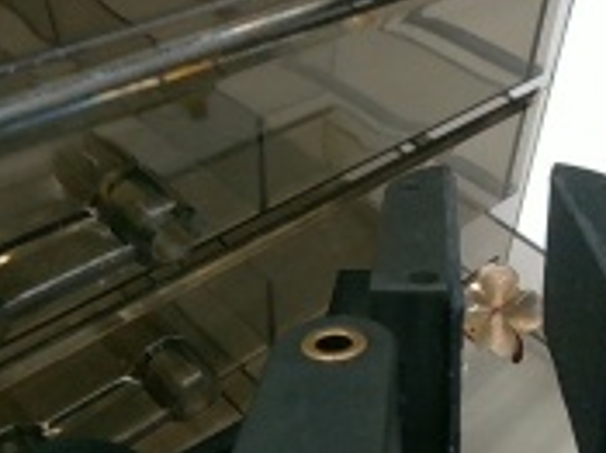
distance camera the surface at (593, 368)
8.3 cm
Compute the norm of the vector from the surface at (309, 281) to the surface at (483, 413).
6.8 cm
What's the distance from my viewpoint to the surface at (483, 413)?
18.1 cm
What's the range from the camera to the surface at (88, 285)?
10.0 cm
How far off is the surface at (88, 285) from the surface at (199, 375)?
3.5 cm
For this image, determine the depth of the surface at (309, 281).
14.4 cm
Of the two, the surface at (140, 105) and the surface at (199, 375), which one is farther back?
the surface at (199, 375)
